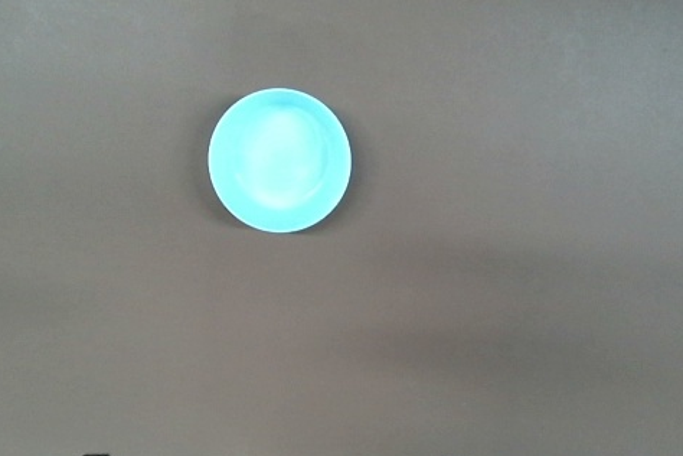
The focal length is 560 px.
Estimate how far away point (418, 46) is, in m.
0.490
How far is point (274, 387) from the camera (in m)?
0.573
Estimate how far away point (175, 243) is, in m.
0.527
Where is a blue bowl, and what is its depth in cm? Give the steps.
Position in the image: (280, 160)
Edge pixels: (280, 88), (280, 231)
Span in pixels = 231 − 88 = 143 px
True span ≈ 12.1 cm
Distance from the camera = focal length × true span ÷ span in pixels = 560 × 12.1 ÷ 143 = 47.4 cm
